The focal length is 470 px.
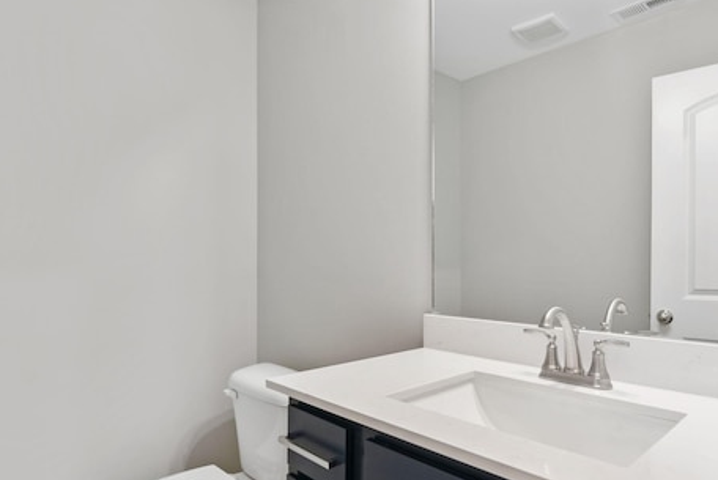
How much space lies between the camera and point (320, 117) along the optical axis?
1898mm

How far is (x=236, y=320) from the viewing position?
2175 mm

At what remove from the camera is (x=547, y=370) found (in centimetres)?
107

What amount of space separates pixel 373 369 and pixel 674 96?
932 millimetres

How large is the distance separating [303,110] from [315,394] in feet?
4.37

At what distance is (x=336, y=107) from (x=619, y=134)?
1.04m

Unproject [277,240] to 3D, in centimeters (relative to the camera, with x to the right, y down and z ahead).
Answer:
(-36, 0, 212)

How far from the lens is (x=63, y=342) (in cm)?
170

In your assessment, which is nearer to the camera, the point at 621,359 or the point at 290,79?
the point at 621,359

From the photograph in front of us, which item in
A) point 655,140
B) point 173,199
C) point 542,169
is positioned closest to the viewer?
point 655,140

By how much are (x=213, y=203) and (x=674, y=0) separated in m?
1.76

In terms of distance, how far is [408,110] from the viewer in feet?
5.07

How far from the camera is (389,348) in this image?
1.58 m

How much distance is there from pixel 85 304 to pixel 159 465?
0.72 meters

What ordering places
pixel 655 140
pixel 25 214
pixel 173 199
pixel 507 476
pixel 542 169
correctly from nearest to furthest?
pixel 507 476 < pixel 655 140 < pixel 542 169 < pixel 25 214 < pixel 173 199

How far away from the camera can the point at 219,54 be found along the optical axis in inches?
84.7

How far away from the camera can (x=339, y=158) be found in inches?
71.1

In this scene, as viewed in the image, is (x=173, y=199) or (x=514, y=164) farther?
(x=173, y=199)

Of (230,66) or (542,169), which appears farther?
(230,66)

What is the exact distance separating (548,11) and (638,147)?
1.49 ft

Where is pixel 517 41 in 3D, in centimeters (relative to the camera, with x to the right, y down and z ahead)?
(44, -55, 131)

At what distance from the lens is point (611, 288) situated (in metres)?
1.10

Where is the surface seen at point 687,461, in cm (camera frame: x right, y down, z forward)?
(45, 31, 63)
